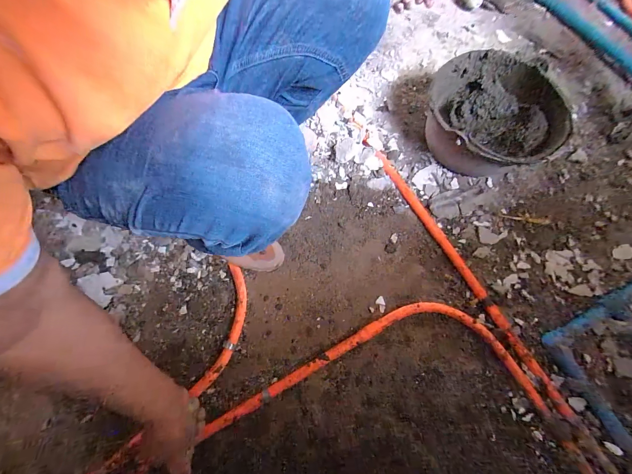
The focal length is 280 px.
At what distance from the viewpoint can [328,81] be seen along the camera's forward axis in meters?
0.389

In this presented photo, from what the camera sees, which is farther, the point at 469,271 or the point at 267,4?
the point at 469,271

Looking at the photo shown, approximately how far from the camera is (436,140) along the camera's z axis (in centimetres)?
71.6

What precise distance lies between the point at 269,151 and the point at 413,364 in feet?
1.682

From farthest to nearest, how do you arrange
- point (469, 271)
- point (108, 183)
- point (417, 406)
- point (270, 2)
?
point (469, 271)
point (417, 406)
point (270, 2)
point (108, 183)

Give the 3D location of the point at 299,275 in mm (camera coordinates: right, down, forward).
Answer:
(-37, 86, 616)

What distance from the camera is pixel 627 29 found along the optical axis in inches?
32.89

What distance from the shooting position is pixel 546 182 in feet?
2.302

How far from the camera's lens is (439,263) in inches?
24.37

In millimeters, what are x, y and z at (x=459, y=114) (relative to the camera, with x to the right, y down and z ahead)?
(356, -304, 690)

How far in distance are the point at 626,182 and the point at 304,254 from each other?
2.696 feet

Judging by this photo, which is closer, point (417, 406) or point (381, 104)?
point (417, 406)

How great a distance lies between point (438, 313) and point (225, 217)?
1.669ft

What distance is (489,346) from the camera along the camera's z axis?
557mm

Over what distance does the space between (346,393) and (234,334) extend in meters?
0.248

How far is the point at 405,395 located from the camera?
533mm

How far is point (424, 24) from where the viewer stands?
0.840 meters

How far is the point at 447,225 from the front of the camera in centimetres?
64.6

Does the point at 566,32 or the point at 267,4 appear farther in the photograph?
the point at 566,32

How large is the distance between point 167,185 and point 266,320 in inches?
16.60

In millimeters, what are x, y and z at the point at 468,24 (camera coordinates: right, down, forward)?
(465, -647, 845)

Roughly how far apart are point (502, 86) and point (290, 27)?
1.958 ft

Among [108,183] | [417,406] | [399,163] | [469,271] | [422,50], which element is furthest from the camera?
[422,50]
